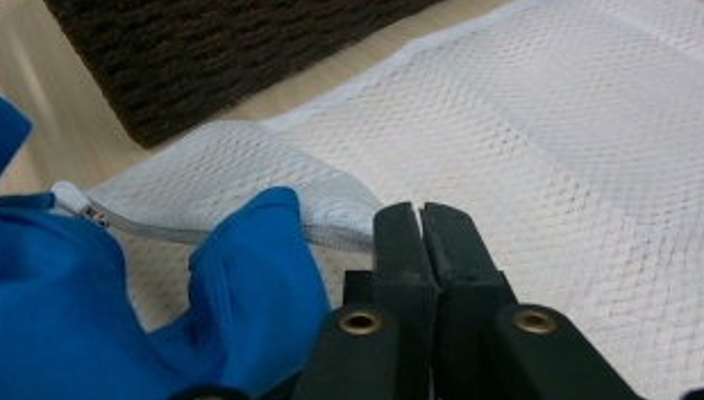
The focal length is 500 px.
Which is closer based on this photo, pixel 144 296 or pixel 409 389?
pixel 409 389

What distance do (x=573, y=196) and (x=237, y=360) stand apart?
20.4 cm

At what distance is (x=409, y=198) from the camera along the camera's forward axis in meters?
0.26

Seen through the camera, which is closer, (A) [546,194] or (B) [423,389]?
(B) [423,389]

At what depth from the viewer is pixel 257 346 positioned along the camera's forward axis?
97 mm

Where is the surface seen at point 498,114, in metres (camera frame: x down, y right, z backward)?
(-0.050, 0.086, -0.286)

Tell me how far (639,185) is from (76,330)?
25.4cm

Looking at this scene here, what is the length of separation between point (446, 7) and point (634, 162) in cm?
18.2

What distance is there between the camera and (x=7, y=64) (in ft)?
1.23

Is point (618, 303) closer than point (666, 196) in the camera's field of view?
Yes

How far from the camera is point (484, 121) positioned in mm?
284

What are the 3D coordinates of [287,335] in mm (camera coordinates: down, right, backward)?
(27, -13, -97)

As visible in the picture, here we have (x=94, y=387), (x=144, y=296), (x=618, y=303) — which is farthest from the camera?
(x=144, y=296)

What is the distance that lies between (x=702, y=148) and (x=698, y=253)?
7.0cm

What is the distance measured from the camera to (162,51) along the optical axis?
27.2 centimetres

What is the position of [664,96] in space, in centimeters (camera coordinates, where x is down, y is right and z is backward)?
(-6.1, 18.5, -28.4)

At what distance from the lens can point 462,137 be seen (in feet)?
0.92

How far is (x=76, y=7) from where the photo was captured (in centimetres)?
23.6

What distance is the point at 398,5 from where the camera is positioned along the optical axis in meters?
0.35

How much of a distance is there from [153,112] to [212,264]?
0.21 metres

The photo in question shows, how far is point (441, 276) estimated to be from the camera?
3.19 inches

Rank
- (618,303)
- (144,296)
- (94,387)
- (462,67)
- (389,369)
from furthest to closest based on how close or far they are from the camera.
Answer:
(462,67) > (144,296) > (618,303) > (94,387) > (389,369)

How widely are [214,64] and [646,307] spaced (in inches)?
10.14
